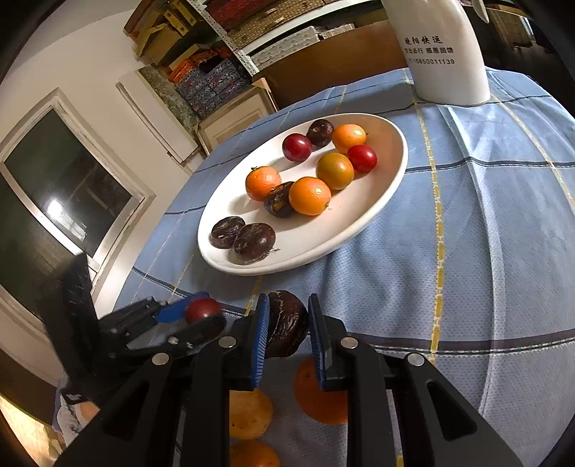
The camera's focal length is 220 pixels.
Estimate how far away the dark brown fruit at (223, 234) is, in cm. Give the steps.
Physical span: about 4.0 cm
Edge pixels: (216, 247), (234, 216)
Apparent span = sqrt((234 - 216)^2 + (247 - 216)^2) = 36 px
Distance = focal length * physical span / apparent span = 220 * 4.0 / 36 = 24.4 cm
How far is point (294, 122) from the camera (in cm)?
44.7
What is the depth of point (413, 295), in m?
0.126
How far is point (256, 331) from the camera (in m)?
0.086
